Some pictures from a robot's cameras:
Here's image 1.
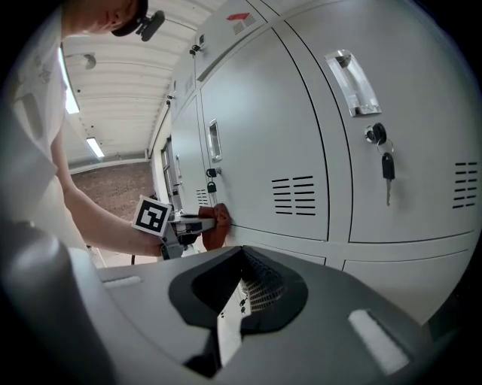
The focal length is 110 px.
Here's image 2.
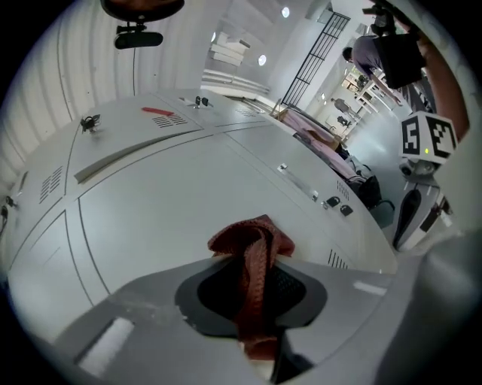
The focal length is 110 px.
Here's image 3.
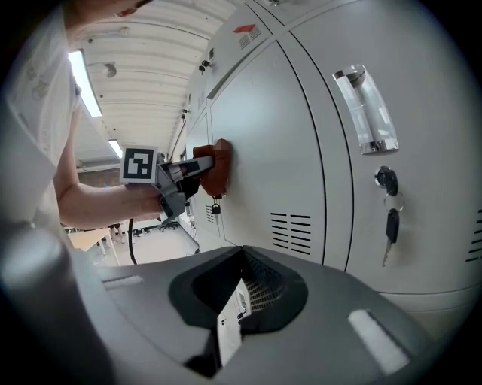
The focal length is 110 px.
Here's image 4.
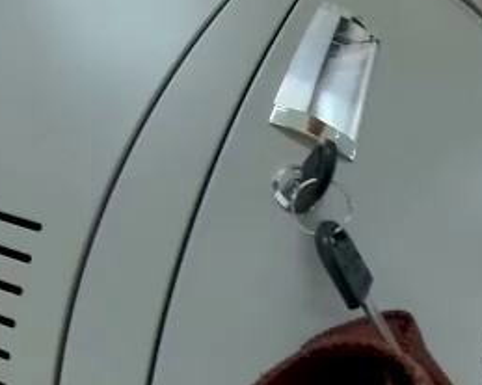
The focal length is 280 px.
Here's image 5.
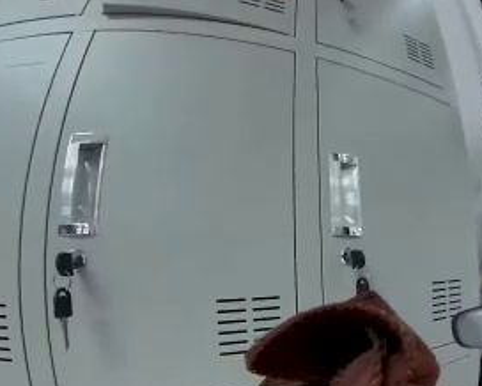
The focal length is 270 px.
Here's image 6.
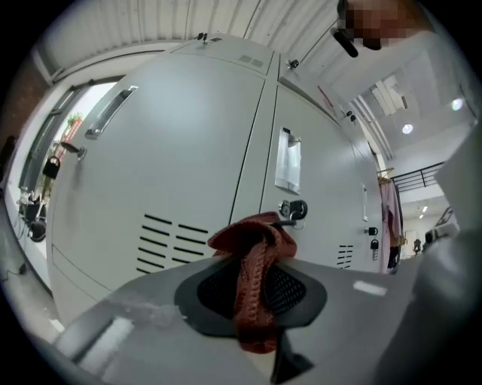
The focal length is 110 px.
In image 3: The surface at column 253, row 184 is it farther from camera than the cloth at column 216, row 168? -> no
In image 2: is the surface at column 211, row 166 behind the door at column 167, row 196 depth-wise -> yes
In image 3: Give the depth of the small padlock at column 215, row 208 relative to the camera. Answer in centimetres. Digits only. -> 27.4
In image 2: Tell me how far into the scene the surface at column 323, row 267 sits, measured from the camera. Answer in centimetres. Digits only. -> 6.1
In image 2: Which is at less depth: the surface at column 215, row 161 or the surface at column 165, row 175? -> surface at column 165, row 175
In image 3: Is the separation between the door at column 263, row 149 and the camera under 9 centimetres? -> no
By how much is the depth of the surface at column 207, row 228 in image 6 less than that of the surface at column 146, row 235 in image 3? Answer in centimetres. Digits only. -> 307.7
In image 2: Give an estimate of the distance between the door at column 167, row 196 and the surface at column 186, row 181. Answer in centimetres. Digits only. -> 3.3
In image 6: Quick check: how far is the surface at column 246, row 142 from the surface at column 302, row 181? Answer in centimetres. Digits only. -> 9.8
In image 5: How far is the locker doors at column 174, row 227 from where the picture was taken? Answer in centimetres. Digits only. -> 28.0
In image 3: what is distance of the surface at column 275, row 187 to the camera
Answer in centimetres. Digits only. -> 17.2
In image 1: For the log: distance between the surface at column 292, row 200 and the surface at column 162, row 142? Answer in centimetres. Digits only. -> 416.0
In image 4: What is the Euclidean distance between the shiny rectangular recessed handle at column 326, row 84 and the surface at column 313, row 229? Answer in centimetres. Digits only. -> 7.7
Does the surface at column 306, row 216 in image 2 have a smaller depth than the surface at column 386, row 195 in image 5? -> yes
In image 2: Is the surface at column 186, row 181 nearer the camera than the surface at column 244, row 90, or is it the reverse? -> surface at column 186, row 181
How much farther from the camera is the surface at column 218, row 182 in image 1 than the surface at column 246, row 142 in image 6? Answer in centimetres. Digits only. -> 15.1
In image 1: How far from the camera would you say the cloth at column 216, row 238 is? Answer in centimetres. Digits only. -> 28.0
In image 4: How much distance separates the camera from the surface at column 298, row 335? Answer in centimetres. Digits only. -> 9.5
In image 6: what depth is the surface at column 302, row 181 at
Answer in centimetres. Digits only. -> 15.7
